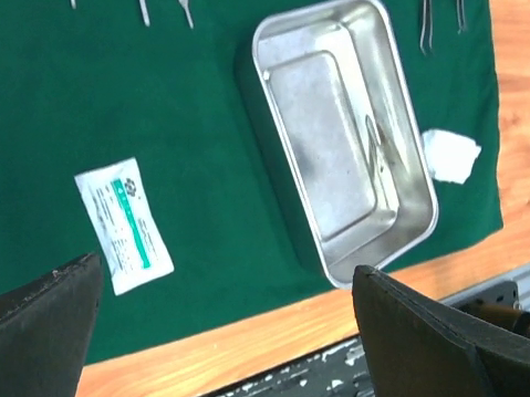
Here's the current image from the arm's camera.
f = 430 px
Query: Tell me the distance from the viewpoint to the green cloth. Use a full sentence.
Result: The image puts the green cloth at a depth of 30.2 cm.
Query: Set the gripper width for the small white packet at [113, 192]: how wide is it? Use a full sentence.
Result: The small white packet at [113, 192] has a width of 4.2 cm.
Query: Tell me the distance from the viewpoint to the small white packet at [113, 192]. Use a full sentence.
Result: The camera depth at the small white packet at [113, 192] is 32.0 cm.
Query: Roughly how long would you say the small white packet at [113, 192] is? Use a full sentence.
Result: From one end to the other, the small white packet at [113, 192] is roughly 9.2 cm.
